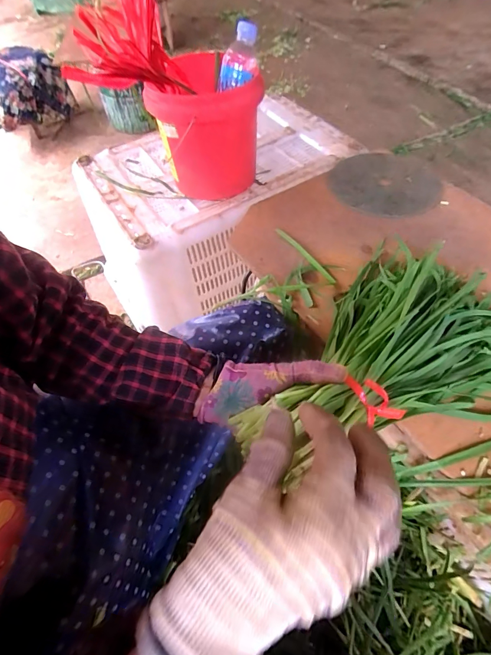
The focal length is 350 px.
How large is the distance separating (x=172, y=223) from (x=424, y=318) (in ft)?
1.527

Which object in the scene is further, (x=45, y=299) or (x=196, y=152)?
(x=196, y=152)

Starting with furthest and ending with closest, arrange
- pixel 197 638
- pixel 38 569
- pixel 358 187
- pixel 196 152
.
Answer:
pixel 358 187 → pixel 196 152 → pixel 38 569 → pixel 197 638

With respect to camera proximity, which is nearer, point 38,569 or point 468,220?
point 38,569

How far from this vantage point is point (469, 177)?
1.367m

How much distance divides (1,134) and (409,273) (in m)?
1.833

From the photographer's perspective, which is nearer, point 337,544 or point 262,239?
point 337,544

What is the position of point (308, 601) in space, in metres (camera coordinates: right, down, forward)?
(0.030, 0.130, 0.168)

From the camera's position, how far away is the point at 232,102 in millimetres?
565

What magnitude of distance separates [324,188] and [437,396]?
45.7 centimetres

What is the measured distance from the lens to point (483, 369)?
0.443 metres

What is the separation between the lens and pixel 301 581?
6.54 inches

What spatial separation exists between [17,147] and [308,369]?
1.782 m

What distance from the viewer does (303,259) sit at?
570mm

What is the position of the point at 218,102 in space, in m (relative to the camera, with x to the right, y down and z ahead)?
(-0.044, -0.358, 0.564)

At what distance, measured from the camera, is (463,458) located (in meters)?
0.393

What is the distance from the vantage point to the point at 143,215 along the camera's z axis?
69.7 centimetres

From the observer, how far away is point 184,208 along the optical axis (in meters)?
0.717

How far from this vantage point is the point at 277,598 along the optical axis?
16.5cm

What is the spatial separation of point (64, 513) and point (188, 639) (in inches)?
7.17

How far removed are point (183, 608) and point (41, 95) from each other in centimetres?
185.9

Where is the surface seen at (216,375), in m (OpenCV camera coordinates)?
(-0.028, 0.047, 0.348)

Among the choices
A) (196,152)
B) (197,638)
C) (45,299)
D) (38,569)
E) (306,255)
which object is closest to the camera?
(197,638)
